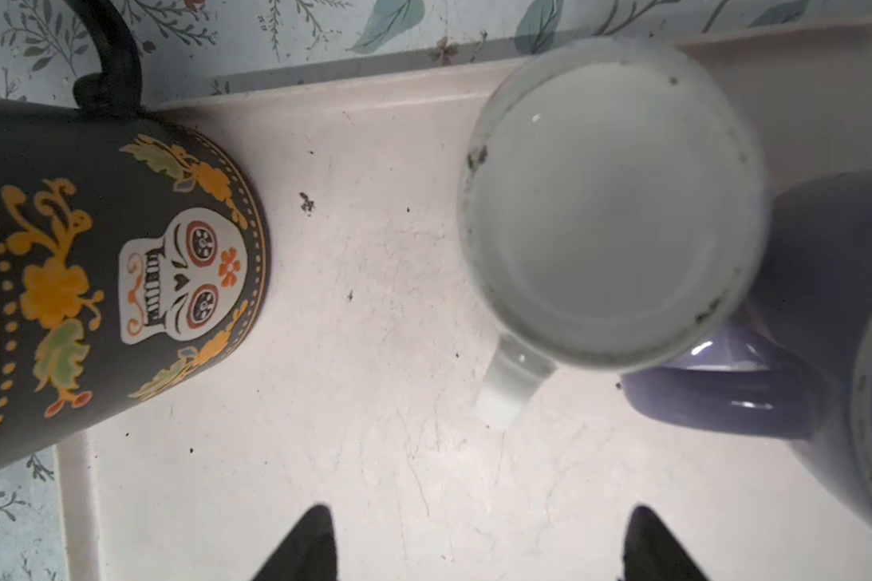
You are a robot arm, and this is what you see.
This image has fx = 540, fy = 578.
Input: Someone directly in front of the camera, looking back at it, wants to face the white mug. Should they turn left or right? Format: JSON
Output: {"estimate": "left"}
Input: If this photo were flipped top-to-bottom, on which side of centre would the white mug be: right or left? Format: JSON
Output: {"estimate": "right"}
